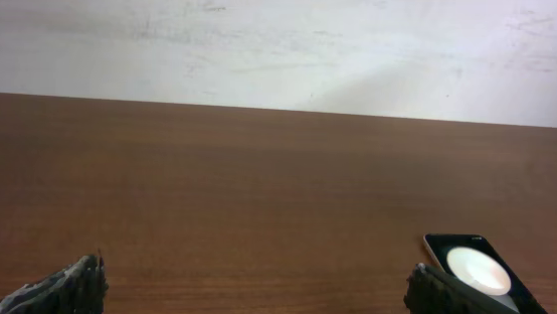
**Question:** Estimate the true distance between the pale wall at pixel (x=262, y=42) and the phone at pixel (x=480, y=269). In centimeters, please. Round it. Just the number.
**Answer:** 44

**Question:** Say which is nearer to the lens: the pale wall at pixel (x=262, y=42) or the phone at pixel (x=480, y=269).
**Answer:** phone

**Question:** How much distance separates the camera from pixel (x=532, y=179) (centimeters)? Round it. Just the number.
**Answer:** 51

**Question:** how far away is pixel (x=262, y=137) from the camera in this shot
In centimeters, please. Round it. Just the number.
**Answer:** 53

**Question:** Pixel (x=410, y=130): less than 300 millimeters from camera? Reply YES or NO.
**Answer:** NO

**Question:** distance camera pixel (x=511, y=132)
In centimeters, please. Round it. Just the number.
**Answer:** 65

